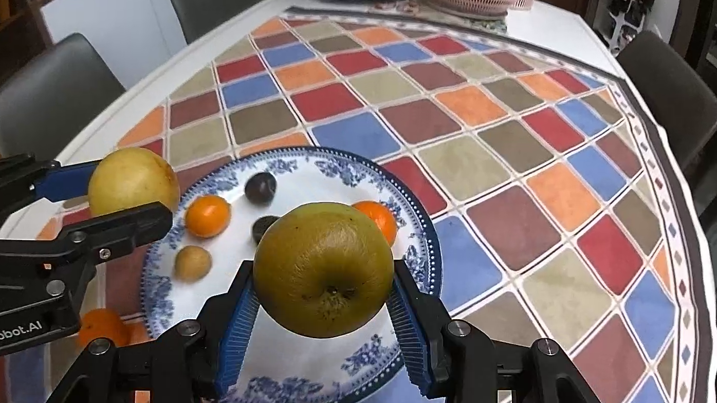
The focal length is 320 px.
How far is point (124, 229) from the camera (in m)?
0.112
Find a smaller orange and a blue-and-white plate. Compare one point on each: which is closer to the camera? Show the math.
Smaller orange: pixel (385, 212), depth: about 20.3 cm
Blue-and-white plate: pixel (291, 374), depth: about 16.1 cm
Depths: 16.1 < 20.3
Answer: blue-and-white plate
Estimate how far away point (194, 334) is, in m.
0.073
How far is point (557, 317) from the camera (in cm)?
16.4
